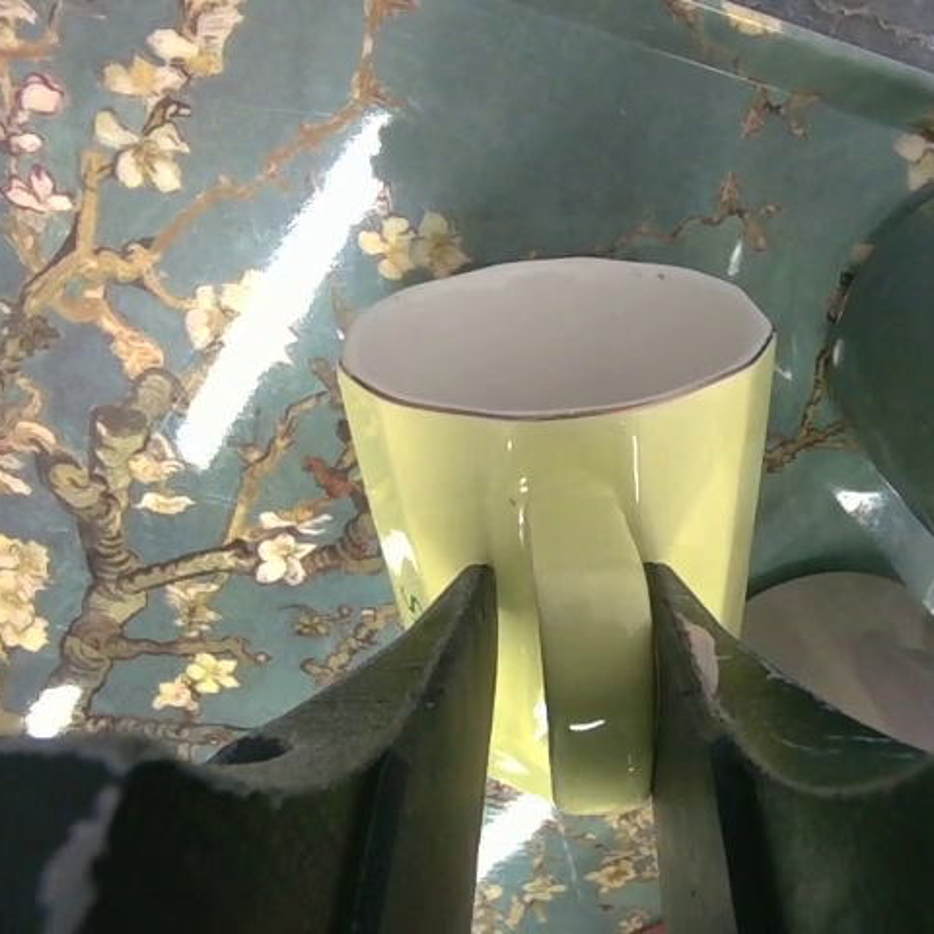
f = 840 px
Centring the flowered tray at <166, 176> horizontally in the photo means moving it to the right.
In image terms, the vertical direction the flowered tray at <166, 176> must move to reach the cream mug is down.
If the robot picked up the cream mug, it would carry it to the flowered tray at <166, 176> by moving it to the left in the frame.
